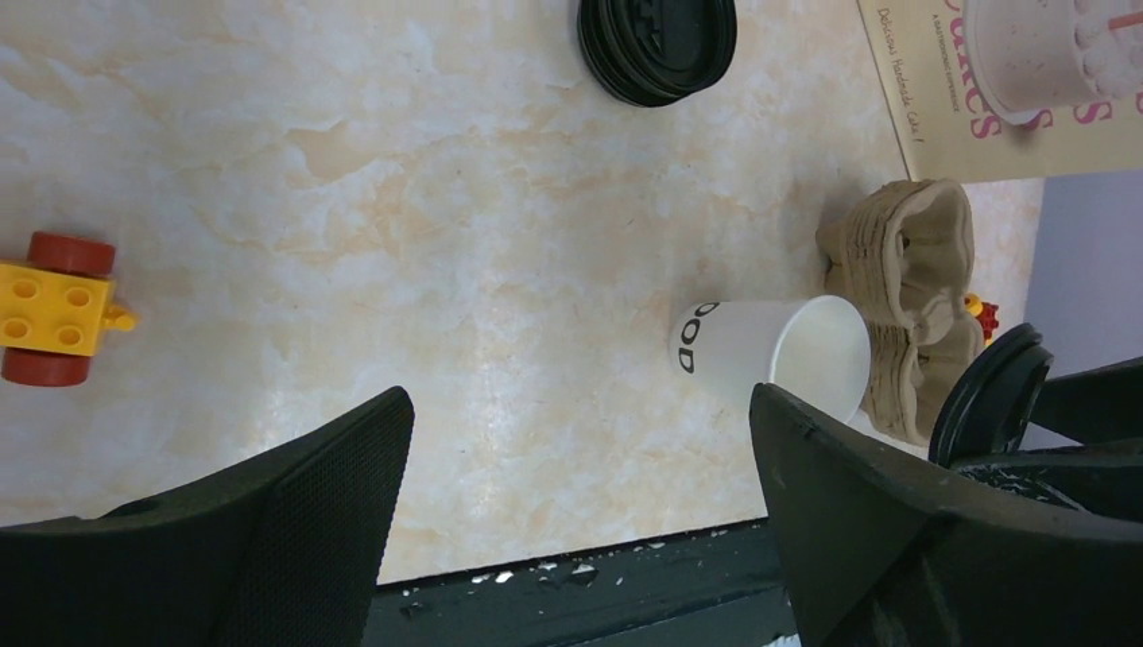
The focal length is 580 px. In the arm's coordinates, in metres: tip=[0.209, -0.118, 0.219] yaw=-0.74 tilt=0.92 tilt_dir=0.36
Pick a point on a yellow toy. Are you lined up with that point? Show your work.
Yellow toy: at (54, 309)
Going straight down, the gripper lands at: (393, 330)
Gap right in the picture ≈ -0.139 m
Gap up in the picture ≈ 0.018 m
Picture right, in the arm's axes = (cos(yaw), sin(yaw)) = (cos(-0.74), sin(-0.74)) = (0.738, -0.674)
Picture up, in the arm's axes = (-sin(yaw), cos(yaw)) = (0.674, 0.738)
Move = gap right × picture right + gap up × picture up = -0.139 × (0.738, -0.674) + 0.018 × (0.674, 0.738) = (-0.090, 0.107) m
Goal = tip + move = (0.209, -0.118) + (-0.090, 0.107) = (0.119, -0.011) m
Length of the move = √((-0.090)² + 0.107²) = 0.140 m
Lined up (within 0.02 m)? 0.140 ≥ 0.02, so no
